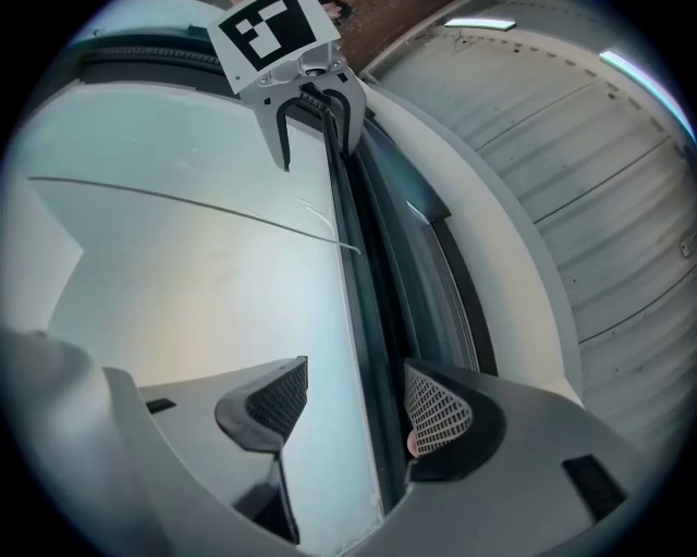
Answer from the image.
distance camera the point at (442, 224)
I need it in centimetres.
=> It's 78.8 cm away.
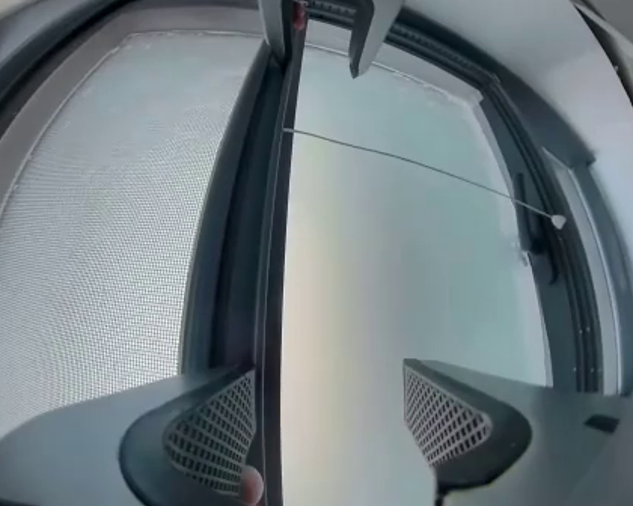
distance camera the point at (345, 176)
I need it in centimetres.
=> It's 24.4 cm away.
